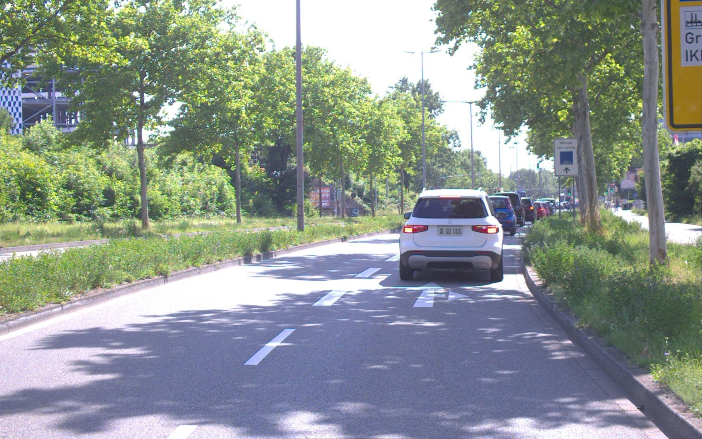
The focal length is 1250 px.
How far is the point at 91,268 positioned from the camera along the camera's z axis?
57.0ft

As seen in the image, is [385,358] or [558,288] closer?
[385,358]

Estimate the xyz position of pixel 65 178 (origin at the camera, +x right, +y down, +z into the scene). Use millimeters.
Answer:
(-15534, -2012, 68816)

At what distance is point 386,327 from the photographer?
1457 cm

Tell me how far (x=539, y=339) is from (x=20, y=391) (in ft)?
19.9

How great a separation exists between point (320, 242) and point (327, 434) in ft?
93.8

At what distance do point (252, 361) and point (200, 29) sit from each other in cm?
3874

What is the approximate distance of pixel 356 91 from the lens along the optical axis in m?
79.0

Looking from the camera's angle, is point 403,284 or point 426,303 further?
point 403,284

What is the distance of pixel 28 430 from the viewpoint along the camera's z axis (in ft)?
27.2

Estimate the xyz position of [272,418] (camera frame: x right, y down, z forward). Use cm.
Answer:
(-53, 141, 876)

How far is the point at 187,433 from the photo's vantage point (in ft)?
26.5

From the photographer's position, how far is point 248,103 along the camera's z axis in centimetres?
5275

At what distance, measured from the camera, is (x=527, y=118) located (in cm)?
6111

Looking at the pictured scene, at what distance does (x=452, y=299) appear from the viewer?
1881 centimetres

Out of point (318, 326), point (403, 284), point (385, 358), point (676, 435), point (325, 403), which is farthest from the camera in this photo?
point (403, 284)

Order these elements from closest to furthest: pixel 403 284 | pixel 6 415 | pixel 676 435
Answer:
pixel 676 435
pixel 6 415
pixel 403 284

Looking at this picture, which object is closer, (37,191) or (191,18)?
(191,18)

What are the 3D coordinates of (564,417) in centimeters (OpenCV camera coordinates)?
(154, 143, 892)

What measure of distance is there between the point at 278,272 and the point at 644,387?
1611 cm

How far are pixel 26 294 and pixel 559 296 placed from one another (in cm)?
729

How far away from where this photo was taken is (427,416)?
878 cm

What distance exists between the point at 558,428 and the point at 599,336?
165 inches
